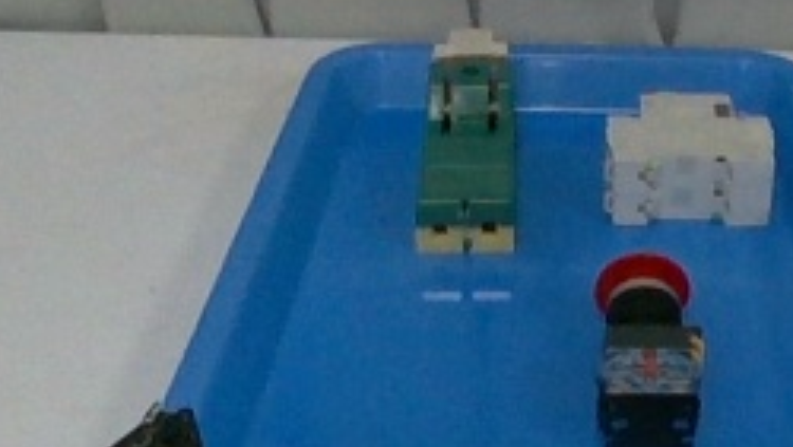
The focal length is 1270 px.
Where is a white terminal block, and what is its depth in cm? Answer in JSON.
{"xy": [696, 160], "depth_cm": 57.4}
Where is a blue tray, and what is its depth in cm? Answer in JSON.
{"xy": [366, 369], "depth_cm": 49.7}
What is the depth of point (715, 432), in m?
0.468
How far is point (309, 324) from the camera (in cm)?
52.0
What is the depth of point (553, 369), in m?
0.499
